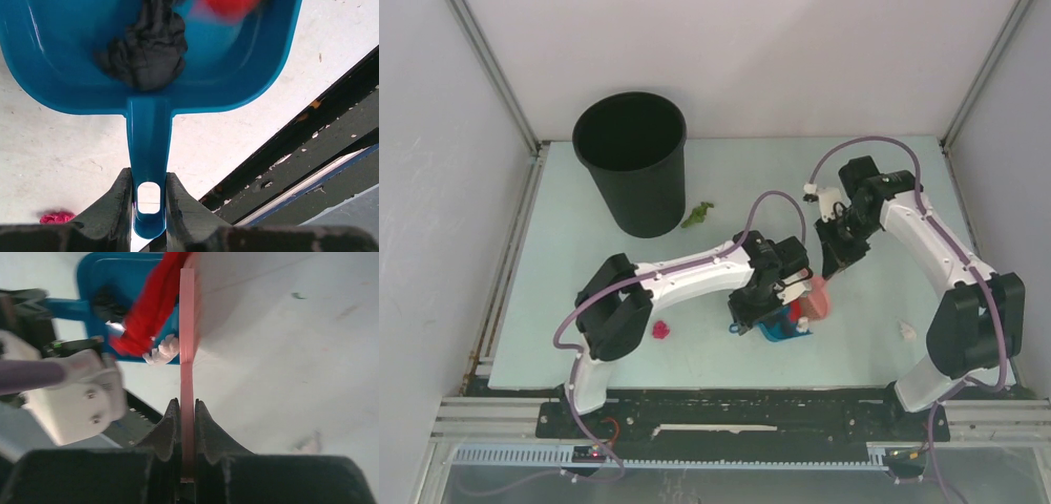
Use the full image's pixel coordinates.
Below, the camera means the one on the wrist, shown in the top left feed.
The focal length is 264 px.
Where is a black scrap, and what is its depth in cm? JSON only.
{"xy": [146, 49], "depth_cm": 11.5}
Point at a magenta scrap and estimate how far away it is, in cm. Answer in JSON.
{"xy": [56, 216], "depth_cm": 27.3}
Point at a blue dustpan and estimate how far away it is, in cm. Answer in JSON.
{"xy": [78, 58], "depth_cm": 12.4}
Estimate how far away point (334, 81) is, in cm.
17.5
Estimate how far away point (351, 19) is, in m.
0.14
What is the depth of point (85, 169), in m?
0.23
